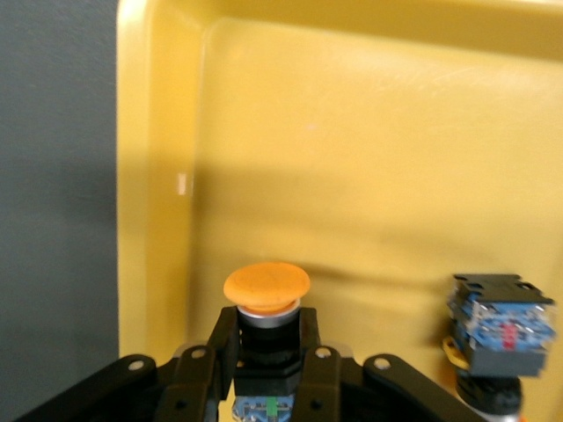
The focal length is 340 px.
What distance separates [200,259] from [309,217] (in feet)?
0.212

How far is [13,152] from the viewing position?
0.604 feet

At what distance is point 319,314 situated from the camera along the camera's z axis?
190 mm

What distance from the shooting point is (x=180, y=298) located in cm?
18.9

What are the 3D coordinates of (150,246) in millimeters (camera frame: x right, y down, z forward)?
(-62, 16, 159)

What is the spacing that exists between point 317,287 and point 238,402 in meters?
0.068

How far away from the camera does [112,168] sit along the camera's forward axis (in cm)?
18.1

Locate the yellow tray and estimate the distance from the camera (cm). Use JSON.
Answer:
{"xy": [369, 132], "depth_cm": 16.2}

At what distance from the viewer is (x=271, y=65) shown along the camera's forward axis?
0.157 metres

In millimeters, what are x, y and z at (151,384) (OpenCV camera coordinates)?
(-42, 55, 108)

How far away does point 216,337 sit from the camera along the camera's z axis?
133mm

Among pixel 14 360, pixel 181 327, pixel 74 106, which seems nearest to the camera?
pixel 74 106

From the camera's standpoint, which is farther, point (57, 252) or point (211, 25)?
point (57, 252)

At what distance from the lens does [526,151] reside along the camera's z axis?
157 mm

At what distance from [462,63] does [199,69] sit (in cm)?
11.9

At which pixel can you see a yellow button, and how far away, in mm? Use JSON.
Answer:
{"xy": [266, 294], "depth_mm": 146}

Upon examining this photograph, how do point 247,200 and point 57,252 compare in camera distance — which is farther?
point 57,252

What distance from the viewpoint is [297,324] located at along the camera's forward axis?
0.154 m

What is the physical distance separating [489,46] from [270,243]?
135 mm
